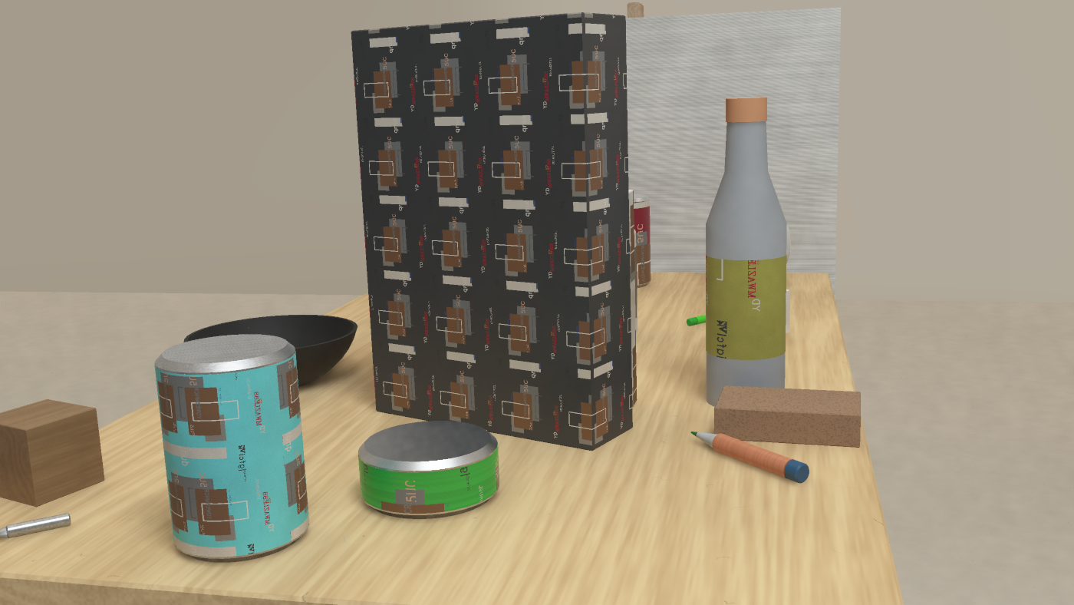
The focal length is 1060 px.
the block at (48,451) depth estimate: 662 millimetres
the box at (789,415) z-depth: 721 millimetres
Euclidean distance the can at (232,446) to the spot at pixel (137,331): 4951 millimetres
